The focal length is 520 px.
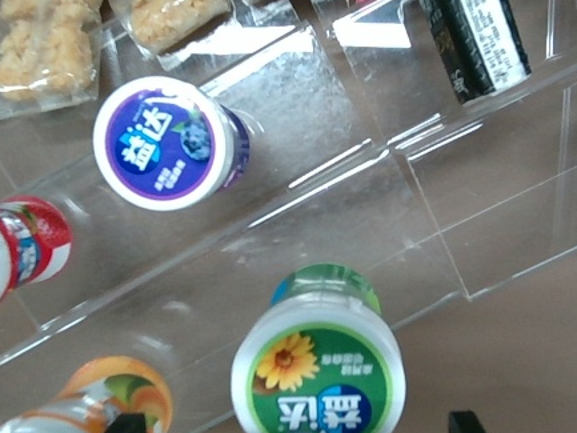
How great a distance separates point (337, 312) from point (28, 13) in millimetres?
315

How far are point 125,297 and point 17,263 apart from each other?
53 mm

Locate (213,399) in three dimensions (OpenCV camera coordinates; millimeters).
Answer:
(-36, 89, 249)

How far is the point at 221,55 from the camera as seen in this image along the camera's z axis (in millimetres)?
367

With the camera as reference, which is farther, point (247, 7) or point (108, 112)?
point (247, 7)

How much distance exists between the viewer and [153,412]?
0.751 ft

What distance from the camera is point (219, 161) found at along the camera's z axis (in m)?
0.218

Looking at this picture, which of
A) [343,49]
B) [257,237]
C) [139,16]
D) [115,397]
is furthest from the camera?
[343,49]

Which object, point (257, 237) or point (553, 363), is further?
point (553, 363)

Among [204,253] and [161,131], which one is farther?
[204,253]

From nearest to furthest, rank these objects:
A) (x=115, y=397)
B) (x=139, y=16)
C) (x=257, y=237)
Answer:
(x=115, y=397)
(x=257, y=237)
(x=139, y=16)

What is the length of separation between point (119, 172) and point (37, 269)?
95mm

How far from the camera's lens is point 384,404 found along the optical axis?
154 millimetres

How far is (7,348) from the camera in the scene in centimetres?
41.4

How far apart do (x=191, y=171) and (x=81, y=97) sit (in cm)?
16.1

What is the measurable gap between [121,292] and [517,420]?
318 millimetres

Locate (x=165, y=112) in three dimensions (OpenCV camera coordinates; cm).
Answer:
(-4.9, -4.2, 21.6)

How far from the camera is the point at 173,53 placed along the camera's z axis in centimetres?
36.5

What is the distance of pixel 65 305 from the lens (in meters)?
0.405

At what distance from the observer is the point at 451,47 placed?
0.247 meters

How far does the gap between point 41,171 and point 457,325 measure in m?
0.328

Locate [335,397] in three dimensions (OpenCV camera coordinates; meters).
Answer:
(0.014, 0.056, 0.155)

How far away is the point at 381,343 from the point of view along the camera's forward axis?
0.501 feet
